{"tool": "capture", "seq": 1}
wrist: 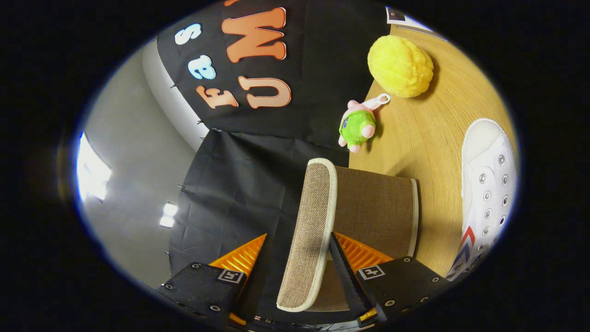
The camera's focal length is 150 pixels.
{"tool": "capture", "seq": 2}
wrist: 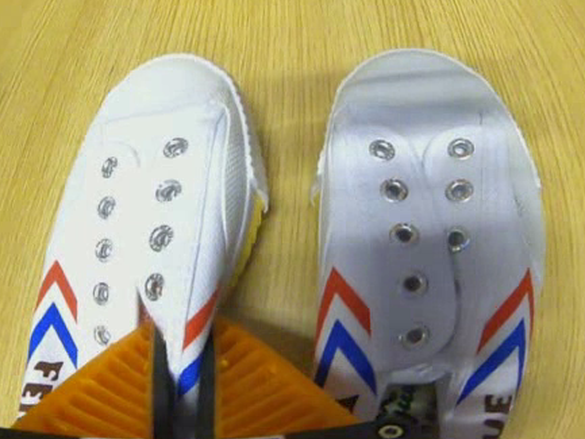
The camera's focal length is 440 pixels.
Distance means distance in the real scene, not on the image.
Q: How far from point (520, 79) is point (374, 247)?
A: Approximately 13.9 centimeters
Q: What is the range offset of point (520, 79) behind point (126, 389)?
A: Approximately 9.6 centimeters
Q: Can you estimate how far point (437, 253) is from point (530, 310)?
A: Approximately 3.9 centimeters
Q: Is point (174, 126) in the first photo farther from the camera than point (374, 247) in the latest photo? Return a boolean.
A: True
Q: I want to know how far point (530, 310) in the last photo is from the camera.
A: Approximately 12.3 centimeters
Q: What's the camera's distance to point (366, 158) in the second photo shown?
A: Approximately 14.9 centimeters
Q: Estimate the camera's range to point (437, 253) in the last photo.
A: Approximately 13.4 centimeters
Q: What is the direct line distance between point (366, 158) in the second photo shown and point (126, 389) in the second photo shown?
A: Approximately 11.0 centimeters
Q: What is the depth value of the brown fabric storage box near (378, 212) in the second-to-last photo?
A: Approximately 16.6 centimeters
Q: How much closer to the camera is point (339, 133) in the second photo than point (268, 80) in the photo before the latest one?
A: 50.4 centimeters
